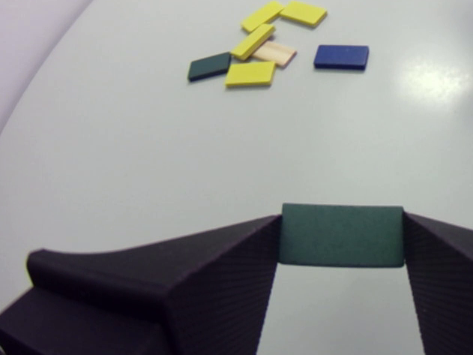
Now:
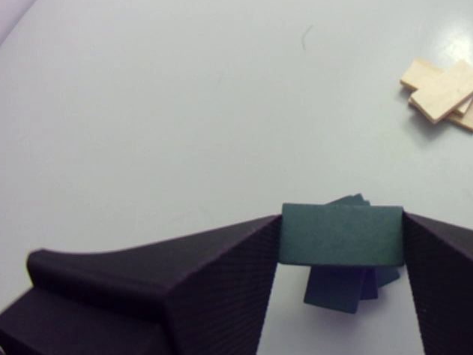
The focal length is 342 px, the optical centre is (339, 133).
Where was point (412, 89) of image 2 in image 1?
hidden
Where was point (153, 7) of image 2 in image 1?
[138, 193]
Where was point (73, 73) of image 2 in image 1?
hidden
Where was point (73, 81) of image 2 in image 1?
hidden
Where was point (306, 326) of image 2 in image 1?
out of view
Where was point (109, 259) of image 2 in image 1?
on the gripper
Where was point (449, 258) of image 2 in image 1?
on the gripper
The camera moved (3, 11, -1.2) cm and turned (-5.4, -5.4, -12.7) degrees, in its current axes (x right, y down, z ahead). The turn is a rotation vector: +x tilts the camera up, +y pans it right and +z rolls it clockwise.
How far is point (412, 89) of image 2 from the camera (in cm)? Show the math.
Match in image 1: hidden, so can't triangulate
Depth ~ 18.9 cm
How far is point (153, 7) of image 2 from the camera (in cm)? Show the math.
Match in image 1: (138, 193)
Lens distortion: too large to triangulate
Depth ~ 27.2 cm
